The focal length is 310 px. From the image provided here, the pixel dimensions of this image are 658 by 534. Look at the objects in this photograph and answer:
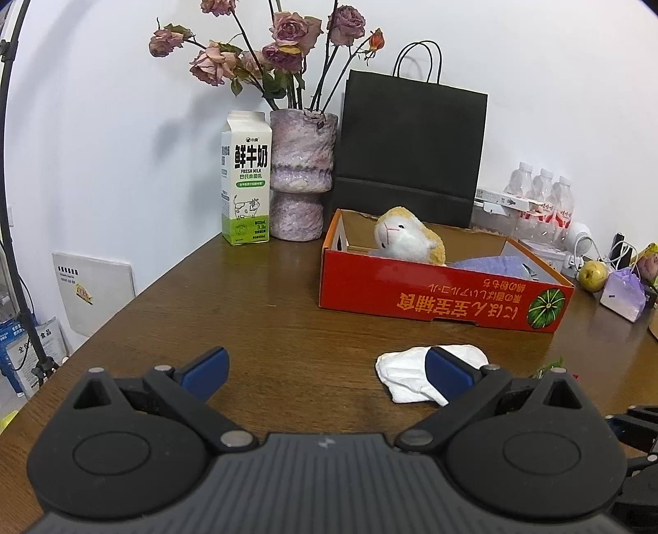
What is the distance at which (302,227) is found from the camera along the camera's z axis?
1.832 ft

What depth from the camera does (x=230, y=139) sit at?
0.446 m

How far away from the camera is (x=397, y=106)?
462 mm

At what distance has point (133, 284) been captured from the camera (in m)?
0.778

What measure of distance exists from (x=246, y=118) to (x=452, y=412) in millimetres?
530

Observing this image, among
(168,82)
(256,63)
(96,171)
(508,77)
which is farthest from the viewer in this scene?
(96,171)

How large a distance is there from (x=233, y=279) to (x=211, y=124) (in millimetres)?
420

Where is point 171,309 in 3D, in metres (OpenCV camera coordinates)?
(-0.175, 0.040, 0.313)

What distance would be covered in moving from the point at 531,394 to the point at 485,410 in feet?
0.055

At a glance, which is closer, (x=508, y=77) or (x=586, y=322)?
(x=586, y=322)

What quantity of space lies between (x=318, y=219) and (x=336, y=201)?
0.187 feet

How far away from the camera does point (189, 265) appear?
0.423 m

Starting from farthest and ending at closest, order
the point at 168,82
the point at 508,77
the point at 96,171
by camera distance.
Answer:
the point at 96,171
the point at 168,82
the point at 508,77

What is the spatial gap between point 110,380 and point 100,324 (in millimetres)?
1065

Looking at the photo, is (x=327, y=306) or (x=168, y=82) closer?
(x=327, y=306)

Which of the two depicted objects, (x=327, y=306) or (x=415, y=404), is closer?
(x=415, y=404)

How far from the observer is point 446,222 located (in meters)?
0.520

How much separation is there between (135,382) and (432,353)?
0.122 metres

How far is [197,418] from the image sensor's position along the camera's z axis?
0.066 metres

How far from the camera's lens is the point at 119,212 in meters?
0.697

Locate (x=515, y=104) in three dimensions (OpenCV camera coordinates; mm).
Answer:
(419, -379, 510)

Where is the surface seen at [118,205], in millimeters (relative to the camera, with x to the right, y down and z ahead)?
(-574, -188, 689)

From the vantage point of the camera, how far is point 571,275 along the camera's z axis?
1.854 feet
